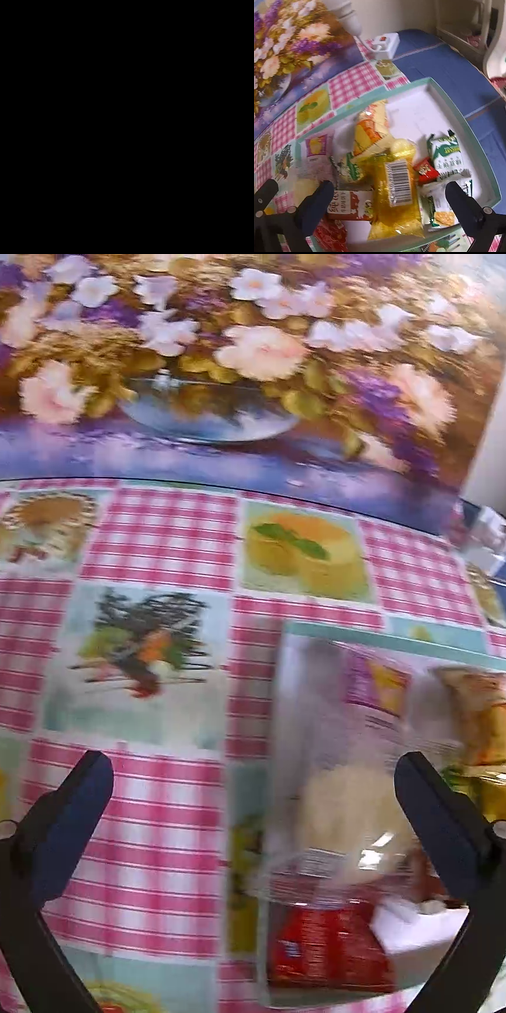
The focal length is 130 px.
Checking the yellow snack bag at pixel 397,197 against the orange bag at pixel 368,134, the farther from the camera turns out to be the orange bag.
The depth of the purple packet at pixel 316,144 exceeds that of the small red sweet at pixel 424,170 by 1.9 in.
The distance from the camera to the surface at 425,108 is 8.8 in.
The distance from the camera to the surface at 425,29 is 15.8 in.
The range from the camera to the red packet at pixel 330,235 is 5.2 in.
The extra depth of the surface at 409,70 over the surface at 432,245 is 6.4 in.
Comparing how far the surface at 282,123 and the surface at 333,151 are from the camera, the nearer is the surface at 333,151.
In camera coordinates, the surface at 294,142 has a depth of 11.0 in.
